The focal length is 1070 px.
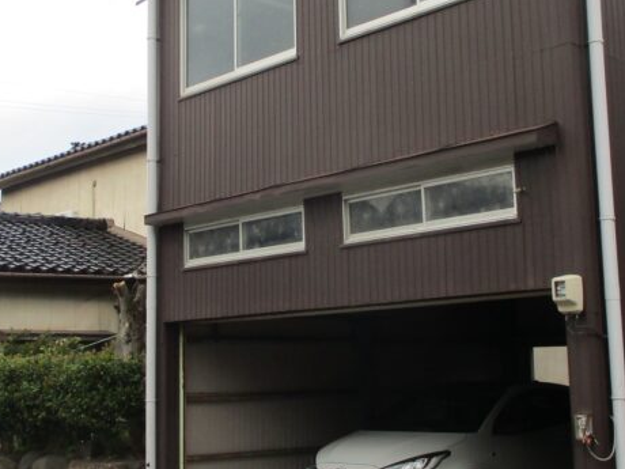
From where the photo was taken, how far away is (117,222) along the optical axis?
1957cm

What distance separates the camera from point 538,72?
7399 millimetres

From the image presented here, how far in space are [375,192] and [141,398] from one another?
4.01 meters

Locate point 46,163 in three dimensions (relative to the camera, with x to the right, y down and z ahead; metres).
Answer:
(-5.29, -1.41, 21.24)

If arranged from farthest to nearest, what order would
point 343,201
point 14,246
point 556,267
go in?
point 14,246
point 343,201
point 556,267

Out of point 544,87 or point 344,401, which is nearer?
point 544,87

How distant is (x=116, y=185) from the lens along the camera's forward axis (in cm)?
1977

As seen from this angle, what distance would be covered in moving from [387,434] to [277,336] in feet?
5.80

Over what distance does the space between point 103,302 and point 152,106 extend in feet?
20.8

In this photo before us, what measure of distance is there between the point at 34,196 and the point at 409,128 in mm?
15563

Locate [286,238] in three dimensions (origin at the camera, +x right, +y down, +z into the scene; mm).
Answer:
(-234, 34, 9418)

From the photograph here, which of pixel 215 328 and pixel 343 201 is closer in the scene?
pixel 343 201

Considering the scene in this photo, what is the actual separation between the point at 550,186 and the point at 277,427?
16.7 ft

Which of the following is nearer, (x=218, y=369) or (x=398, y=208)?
(x=398, y=208)

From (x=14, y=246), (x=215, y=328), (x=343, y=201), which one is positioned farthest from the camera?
(x=14, y=246)

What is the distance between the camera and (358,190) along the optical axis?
8684mm

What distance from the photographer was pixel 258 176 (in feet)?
31.7

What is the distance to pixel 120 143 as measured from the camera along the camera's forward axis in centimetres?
1918

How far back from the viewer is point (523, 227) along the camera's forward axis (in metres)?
7.40

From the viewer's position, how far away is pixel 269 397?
11.3 meters

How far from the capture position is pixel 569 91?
7175mm

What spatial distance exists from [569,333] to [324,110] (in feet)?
10.2

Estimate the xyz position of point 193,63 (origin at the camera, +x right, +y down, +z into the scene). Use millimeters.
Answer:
(-1202, -1731, 10755)
